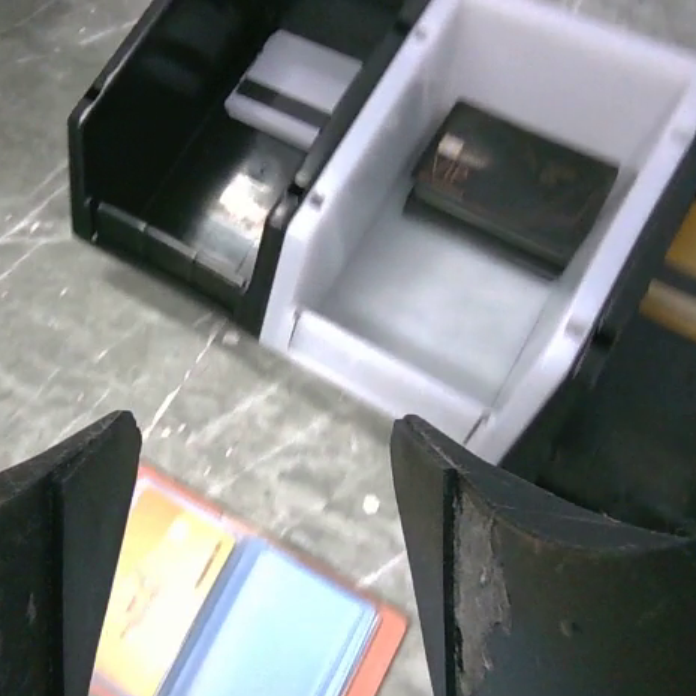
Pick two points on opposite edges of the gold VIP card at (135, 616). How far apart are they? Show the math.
Real size ≈ 8.6 cm
Endpoints: (105, 674), (191, 510)
Size in the image = √((191 - 105)² + (674 - 510)²) = 185 px
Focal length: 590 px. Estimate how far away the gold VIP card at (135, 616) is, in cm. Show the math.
Distance = focal length · real size / size in the image = 590 · 8.6 / 185 = 27.4 cm
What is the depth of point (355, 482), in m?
0.290
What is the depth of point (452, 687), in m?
0.099
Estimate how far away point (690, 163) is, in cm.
22.2
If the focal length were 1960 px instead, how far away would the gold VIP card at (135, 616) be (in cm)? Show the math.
Distance = focal length · real size / size in the image = 1960 · 8.6 / 185 = 91.1 cm
